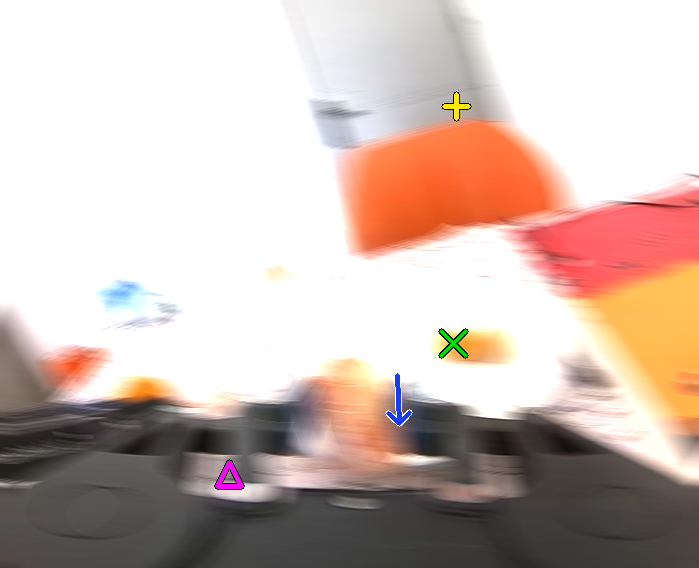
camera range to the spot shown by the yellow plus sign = 60.6 in
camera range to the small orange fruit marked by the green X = 10.3 in
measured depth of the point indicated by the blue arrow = 4.3 in
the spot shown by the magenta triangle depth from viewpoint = 2.4 in
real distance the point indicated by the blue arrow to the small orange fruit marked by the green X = 6.5 in
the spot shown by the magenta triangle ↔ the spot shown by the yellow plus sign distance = 70.4 in
